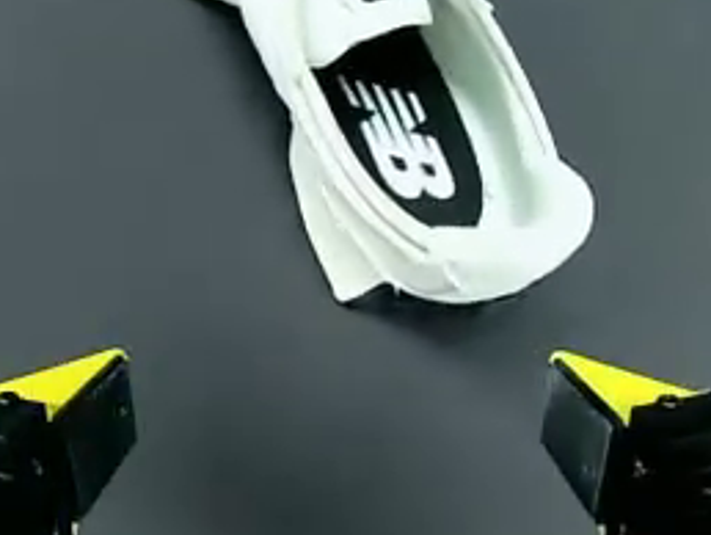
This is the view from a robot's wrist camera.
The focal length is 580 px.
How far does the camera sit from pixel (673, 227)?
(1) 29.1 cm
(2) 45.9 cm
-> (1)
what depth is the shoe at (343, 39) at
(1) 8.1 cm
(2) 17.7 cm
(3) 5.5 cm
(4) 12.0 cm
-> (2)
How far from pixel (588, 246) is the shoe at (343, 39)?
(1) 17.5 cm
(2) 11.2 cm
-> (1)
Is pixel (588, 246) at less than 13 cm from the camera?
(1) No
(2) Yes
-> (1)
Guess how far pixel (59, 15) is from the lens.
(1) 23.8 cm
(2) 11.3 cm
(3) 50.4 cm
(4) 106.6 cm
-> (1)
